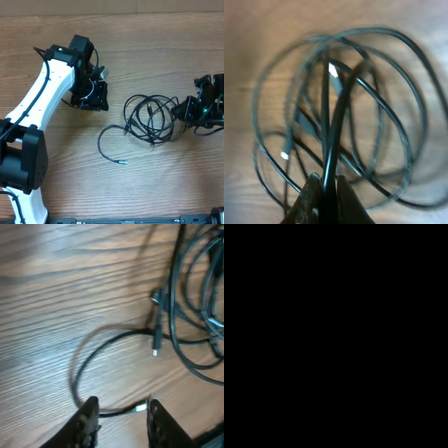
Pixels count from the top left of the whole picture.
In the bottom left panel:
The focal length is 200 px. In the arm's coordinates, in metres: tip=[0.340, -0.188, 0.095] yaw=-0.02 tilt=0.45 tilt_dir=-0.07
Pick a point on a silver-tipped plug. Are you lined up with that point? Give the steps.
Silver-tipped plug: pixel (141, 407)
Spot straight below the gripper: (74, 324)
Error right in the image ≈ 0.076 m
Error up in the image ≈ -0.137 m
Image right, in the arm's axes = (cos(yaw), sin(yaw)) = (cos(-0.02), sin(-0.02)) = (1.000, -0.020)
Image up, in the arm's axes = (-sin(yaw), cos(yaw)) = (0.020, 1.000)
Move = error right · image right + error up · image up = 0.076 · (1.000, -0.020) + (-0.137) · (0.020, 1.000) = (0.073, -0.139) m
Goal = tip + move = (0.340, -0.188) + (0.073, -0.139) = (0.413, -0.327) m
Distance to move = √(0.073² + (-0.139)²) = 0.157 m
Lined up (within 0.02 m)? 0.157 ≥ 0.02, so no
